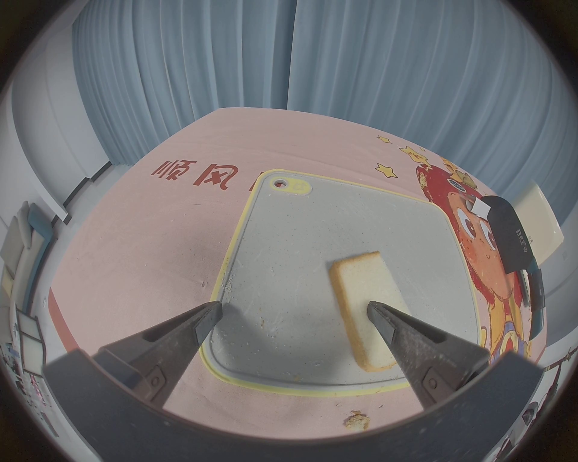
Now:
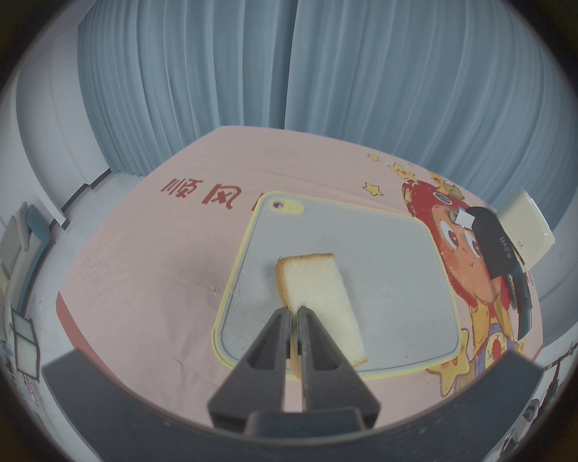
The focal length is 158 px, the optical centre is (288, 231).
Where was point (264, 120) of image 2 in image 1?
[266, 102]
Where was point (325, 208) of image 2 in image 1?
[334, 188]
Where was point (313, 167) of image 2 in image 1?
[319, 146]
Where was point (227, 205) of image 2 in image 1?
[221, 186]
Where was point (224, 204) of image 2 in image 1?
[218, 184]
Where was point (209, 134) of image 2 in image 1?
[206, 116]
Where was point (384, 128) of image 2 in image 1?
[392, 113]
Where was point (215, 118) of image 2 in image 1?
[215, 102]
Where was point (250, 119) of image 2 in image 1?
[250, 102]
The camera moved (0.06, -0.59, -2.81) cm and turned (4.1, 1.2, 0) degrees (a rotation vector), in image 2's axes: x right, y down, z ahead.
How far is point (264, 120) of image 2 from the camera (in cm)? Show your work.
Match in image 1: (266, 102)
Lens distortion: too large to triangulate
Depth ≈ 80.2 cm
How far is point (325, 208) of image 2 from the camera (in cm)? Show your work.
Match in image 1: (334, 188)
Lens distortion: small
Corrected for the turn = (334, 188) rotated by (-4.1, -1.2, 0) degrees = (330, 200)
Shift in y = 200 - 208 = -8 px, too small to triangulate
Depth ≈ 20.4 cm
